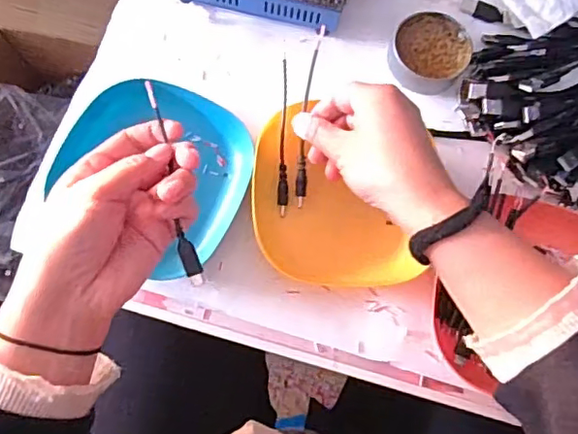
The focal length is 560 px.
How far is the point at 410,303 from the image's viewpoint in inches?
16.79

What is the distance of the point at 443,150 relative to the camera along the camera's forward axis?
463mm

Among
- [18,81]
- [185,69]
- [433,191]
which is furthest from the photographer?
[18,81]

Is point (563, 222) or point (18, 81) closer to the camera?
point (563, 222)

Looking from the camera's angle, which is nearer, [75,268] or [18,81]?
[75,268]

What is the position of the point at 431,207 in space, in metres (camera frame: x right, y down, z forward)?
(0.081, -0.007, 0.326)

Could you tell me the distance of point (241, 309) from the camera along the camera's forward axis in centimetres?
42.1

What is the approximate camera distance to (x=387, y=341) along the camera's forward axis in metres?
0.424

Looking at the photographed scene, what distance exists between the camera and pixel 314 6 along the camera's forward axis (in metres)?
0.435

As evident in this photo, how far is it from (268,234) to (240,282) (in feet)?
0.134

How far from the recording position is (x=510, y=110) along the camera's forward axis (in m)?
0.433

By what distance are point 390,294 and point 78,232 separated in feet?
0.761

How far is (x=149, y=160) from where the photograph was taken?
338 millimetres

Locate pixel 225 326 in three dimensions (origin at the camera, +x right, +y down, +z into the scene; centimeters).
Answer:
(-4.7, 7.8, 42.0)

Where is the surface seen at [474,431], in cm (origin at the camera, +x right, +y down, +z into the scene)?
(15.7, 17.9, 51.1)

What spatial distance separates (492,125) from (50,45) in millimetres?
681

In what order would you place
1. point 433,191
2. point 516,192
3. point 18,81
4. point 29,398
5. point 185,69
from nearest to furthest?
point 29,398
point 433,191
point 516,192
point 185,69
point 18,81

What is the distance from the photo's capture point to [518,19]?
18.12 inches

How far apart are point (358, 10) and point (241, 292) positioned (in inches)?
10.39

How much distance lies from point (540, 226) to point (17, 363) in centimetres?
36.8

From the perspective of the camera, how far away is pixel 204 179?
17.18 inches

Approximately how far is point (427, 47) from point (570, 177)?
0.493ft

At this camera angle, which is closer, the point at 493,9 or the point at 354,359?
the point at 354,359
